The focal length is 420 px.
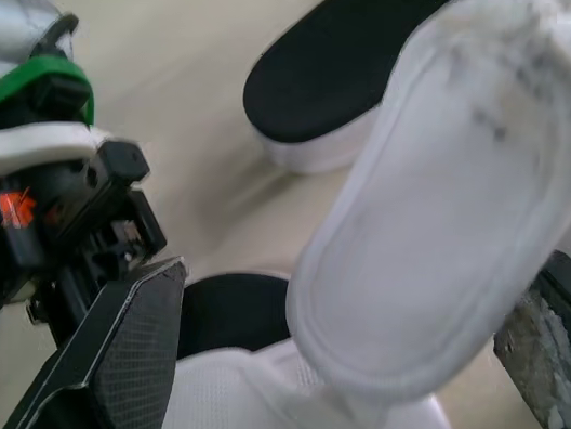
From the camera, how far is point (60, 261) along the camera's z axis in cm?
14.0

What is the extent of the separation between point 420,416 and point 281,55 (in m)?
0.172

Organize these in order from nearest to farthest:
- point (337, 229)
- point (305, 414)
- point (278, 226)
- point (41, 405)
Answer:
point (41, 405)
point (337, 229)
point (305, 414)
point (278, 226)

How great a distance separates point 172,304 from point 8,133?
3.42 inches

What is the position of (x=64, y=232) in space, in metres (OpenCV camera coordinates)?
(-0.070, 0.006, 0.135)

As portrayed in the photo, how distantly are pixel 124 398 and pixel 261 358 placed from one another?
0.304 feet

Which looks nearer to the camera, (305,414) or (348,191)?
(348,191)

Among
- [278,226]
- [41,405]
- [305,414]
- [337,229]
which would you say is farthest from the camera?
[278,226]

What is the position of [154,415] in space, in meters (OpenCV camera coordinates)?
(-0.024, 0.037, 0.076)

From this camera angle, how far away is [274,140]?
19.2 cm

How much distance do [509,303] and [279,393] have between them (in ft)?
0.317

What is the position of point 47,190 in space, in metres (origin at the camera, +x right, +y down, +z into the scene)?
(-0.078, -0.008, 0.139)

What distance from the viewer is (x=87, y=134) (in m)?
0.145

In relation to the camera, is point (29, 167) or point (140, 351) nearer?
point (140, 351)

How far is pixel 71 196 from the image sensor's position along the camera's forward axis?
13.3 cm

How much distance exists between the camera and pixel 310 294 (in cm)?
8.3

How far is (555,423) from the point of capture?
6.8cm

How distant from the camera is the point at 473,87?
0.275ft

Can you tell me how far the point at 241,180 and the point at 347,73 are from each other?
0.074 metres

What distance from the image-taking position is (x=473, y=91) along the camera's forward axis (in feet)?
0.275

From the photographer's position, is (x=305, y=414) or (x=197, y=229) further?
(x=197, y=229)

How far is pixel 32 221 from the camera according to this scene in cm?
13.7
